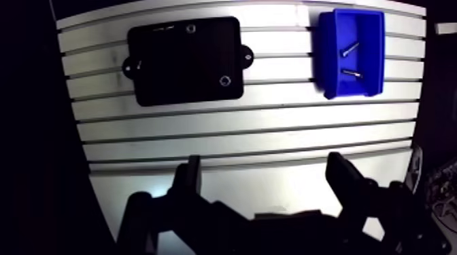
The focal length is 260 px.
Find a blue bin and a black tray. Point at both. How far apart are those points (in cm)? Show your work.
Blue bin: at (328, 57), depth: about 42.2 cm
Black tray: at (181, 67), depth: about 45.8 cm
Gap in the image plane: about 26.4 cm
Depth gap = 45.8 - 42.2 = 3.6 cm
Total distance = sqrt(gap in the image plane^2 + depth gap^2) = sqrt(26.4^2 + 3.6^2) = 26.6 cm
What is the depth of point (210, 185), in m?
0.557
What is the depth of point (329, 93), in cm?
44.1
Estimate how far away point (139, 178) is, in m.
0.549
